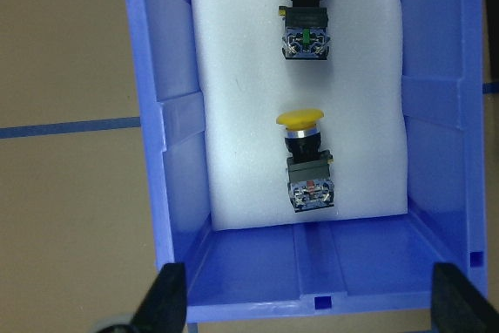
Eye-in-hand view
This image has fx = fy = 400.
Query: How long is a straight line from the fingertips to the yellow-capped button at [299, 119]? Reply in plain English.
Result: The yellow-capped button at [299, 119] is located 16.8 cm from the end effector's fingertips.
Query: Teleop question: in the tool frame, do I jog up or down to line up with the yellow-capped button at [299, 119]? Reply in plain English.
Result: For pointing at the yellow-capped button at [299, 119], the required vertical shift in the gripper frame is up.
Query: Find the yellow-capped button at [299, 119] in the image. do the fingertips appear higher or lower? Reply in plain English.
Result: The fingertips are lower in the image.
